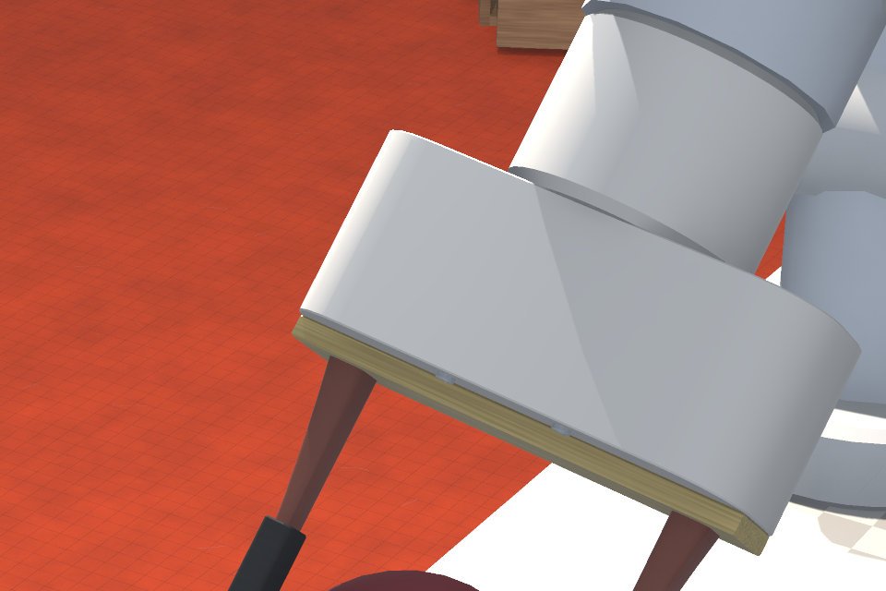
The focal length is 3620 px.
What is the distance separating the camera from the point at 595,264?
0.880 metres

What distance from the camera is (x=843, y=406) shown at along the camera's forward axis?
137.6 cm

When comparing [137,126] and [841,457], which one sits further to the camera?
[137,126]

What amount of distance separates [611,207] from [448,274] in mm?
45

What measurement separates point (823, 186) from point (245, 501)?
1.447 metres

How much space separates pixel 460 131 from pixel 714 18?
2535mm

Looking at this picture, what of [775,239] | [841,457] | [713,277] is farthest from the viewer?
[775,239]

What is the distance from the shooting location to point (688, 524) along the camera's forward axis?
87.6 cm

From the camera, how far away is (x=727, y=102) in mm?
882

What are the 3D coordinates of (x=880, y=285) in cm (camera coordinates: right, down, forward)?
(16.4, -0.4, 135.8)

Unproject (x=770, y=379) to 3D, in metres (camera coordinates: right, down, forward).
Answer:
(0.078, 0.020, 0.863)

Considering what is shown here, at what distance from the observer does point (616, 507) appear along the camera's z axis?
1.370m

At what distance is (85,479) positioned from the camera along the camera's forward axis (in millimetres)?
2775

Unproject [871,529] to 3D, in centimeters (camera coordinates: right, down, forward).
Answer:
(16.1, 8.8, 136.2)

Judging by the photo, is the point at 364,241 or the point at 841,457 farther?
the point at 841,457

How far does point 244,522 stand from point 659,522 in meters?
1.386

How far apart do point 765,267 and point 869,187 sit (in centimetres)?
183.4

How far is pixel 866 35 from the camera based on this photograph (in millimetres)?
903

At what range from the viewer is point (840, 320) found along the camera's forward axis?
1369 mm

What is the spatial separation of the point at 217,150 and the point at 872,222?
6.702 ft

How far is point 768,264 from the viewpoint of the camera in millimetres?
3174

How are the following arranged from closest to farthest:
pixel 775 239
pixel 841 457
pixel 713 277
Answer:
pixel 713 277 < pixel 841 457 < pixel 775 239
